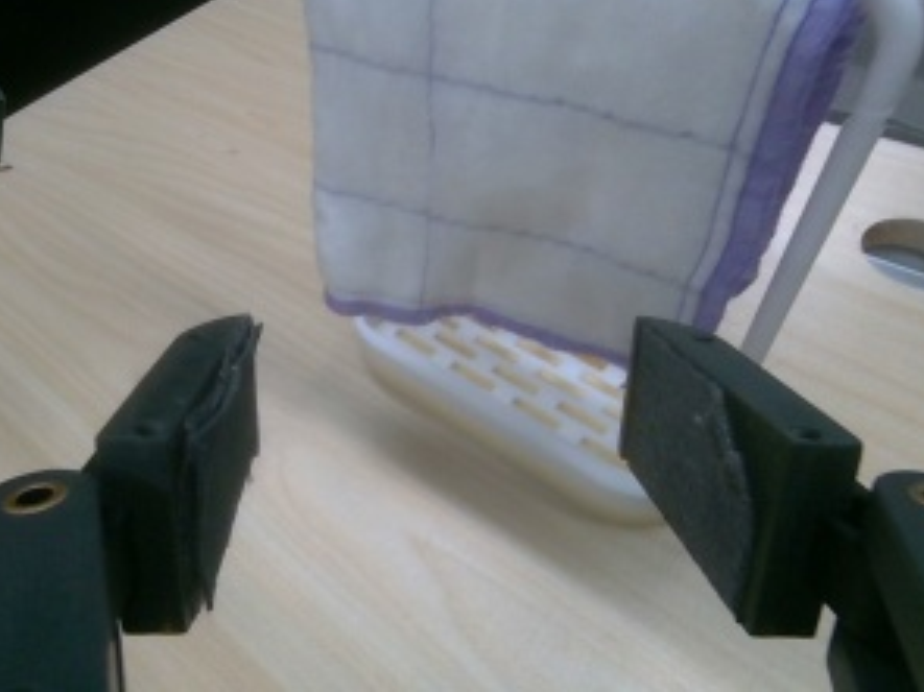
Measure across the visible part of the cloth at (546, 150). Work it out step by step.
Physical size ~ 13.5 cm
Edge pixels: (314, 150), (806, 150)
Size in pixels = 806 - 314 = 492 px
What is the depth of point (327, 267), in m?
0.238
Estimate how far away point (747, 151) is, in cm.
14.7
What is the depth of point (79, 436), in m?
0.311
